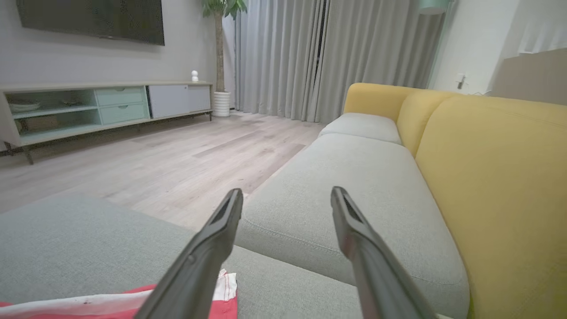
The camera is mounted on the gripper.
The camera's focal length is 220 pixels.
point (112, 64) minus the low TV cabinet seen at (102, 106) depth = 0.29 meters
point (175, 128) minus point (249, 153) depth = 0.56 meters
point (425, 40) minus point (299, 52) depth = -0.56 meters
